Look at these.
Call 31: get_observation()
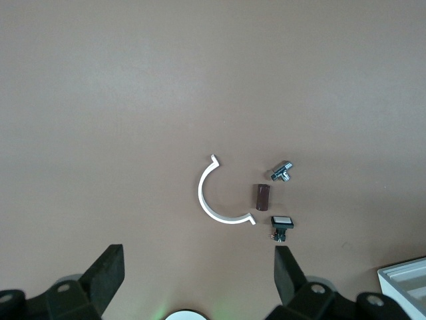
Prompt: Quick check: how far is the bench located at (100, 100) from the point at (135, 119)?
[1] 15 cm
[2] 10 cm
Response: 2

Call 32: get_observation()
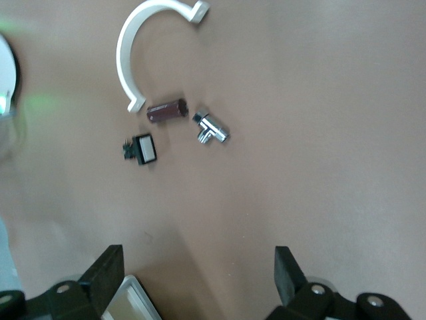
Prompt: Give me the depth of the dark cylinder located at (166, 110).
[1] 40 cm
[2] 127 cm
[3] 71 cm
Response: 1

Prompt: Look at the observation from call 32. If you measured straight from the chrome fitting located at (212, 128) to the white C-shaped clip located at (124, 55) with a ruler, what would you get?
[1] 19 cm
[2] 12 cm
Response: 1

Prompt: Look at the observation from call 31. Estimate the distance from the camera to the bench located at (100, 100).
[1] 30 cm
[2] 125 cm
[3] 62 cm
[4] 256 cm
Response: 3

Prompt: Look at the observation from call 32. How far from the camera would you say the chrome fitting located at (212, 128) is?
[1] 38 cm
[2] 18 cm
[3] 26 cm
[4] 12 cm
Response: 1

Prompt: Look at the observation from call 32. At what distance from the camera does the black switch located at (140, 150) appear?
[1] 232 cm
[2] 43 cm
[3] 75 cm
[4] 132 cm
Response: 2

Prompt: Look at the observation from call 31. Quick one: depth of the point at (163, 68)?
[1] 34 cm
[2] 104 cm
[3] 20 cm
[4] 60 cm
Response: 4

